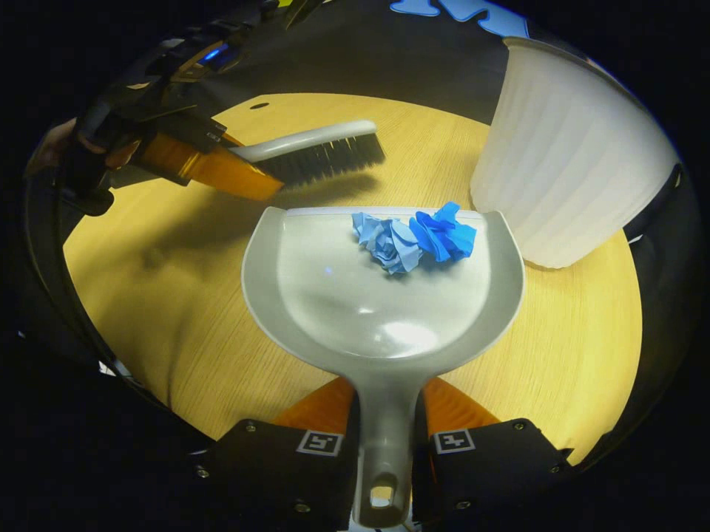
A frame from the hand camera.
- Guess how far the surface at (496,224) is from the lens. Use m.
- 0.168 m
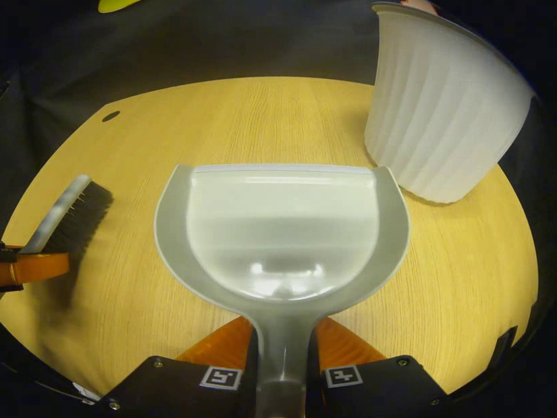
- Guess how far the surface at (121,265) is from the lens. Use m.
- 0.176 m
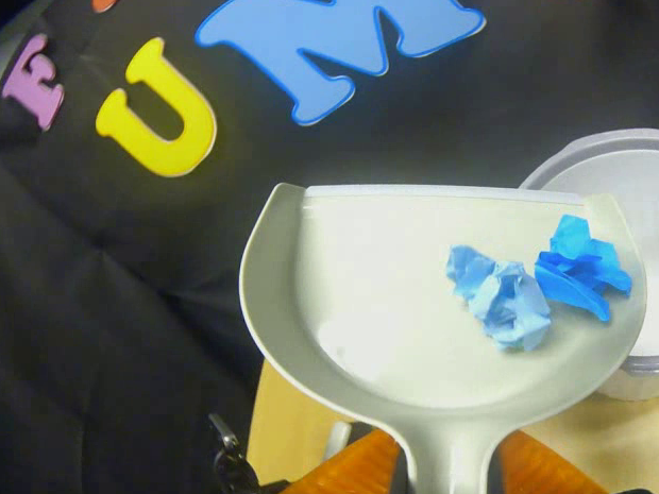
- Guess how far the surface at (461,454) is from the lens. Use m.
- 0.091 m
